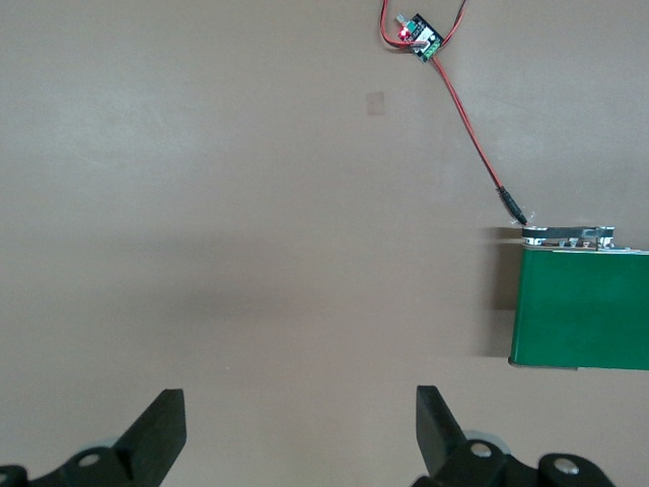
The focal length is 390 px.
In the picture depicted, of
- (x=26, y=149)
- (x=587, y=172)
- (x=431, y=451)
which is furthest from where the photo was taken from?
(x=26, y=149)

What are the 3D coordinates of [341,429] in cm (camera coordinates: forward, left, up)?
(60.3, -2.1, -28.0)

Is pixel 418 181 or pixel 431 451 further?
pixel 418 181

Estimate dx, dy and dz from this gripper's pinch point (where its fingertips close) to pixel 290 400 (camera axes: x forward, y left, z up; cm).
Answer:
(43.5, 4.6, -17.0)

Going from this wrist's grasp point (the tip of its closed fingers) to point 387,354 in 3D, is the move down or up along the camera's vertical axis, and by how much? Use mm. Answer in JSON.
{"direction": "down", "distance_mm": 94}

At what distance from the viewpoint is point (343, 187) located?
1.763ft

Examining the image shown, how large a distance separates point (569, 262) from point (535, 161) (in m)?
0.140

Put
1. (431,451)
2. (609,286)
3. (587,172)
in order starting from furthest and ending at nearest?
(587,172), (609,286), (431,451)

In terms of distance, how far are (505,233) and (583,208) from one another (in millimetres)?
107

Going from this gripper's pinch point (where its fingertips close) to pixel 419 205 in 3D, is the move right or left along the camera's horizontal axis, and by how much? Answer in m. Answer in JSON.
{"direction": "right", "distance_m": 0.135}

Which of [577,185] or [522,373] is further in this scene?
[522,373]

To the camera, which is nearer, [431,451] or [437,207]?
[431,451]

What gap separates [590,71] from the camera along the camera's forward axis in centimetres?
49.1

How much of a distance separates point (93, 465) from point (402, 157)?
0.487 metres

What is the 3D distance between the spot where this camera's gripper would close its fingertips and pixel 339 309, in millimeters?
406

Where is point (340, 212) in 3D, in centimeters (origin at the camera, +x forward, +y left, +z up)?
(54.4, -1.7, 4.9)

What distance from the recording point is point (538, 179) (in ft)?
1.704

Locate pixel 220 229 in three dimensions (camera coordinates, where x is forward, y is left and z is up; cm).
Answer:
(55.7, 15.2, 2.6)

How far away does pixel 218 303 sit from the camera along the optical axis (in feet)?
1.895

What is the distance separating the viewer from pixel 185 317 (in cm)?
58.4

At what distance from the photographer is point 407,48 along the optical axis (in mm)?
500

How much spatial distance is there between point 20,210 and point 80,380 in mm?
274

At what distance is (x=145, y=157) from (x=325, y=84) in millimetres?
267

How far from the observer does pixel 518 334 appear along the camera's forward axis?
19.37 inches

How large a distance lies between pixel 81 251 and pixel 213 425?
0.332 meters

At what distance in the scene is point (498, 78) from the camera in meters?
0.500

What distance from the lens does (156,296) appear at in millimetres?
581
